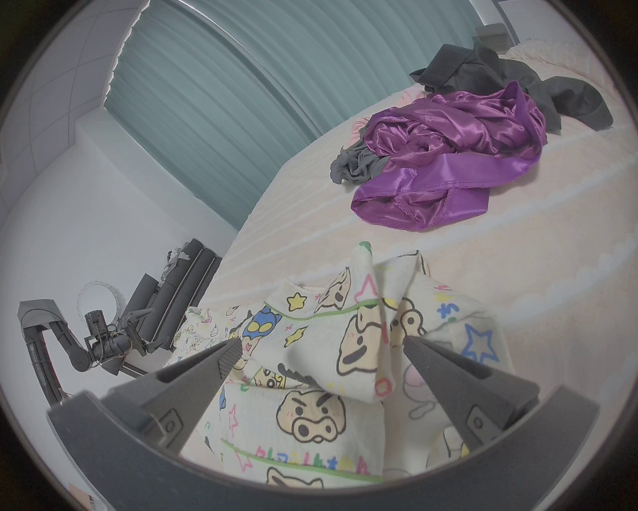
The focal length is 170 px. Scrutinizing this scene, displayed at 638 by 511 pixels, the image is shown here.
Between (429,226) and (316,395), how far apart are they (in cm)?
16.6

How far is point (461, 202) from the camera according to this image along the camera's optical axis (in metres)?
0.12

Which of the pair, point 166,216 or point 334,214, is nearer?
point 334,214

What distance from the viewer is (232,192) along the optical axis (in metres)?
1.80

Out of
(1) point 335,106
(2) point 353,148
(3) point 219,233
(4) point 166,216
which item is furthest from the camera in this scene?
(3) point 219,233

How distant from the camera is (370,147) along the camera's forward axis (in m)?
0.23

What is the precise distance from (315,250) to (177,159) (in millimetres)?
2267

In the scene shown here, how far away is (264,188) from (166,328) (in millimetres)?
1701

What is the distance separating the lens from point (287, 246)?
0.30 m

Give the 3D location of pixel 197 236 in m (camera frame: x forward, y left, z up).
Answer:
(1.784, 1.442, 0.224)

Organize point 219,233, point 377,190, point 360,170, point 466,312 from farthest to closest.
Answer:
point 219,233 → point 360,170 → point 377,190 → point 466,312

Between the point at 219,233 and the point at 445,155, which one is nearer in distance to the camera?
the point at 445,155

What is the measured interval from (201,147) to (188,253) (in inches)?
44.96

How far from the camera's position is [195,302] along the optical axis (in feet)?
4.92

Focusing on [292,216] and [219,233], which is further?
[219,233]

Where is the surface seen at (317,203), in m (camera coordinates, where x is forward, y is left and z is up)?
(0.332, 0.002, 0.103)

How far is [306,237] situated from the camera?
27.7 cm

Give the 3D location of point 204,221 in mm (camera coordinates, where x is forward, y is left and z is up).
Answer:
(1875, 1421, 415)

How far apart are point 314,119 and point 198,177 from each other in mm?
1462

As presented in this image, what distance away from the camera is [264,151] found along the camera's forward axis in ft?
4.64

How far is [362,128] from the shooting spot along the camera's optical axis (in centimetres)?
33.9

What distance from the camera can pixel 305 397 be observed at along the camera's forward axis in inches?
3.89

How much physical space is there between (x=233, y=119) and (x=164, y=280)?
166.5 cm
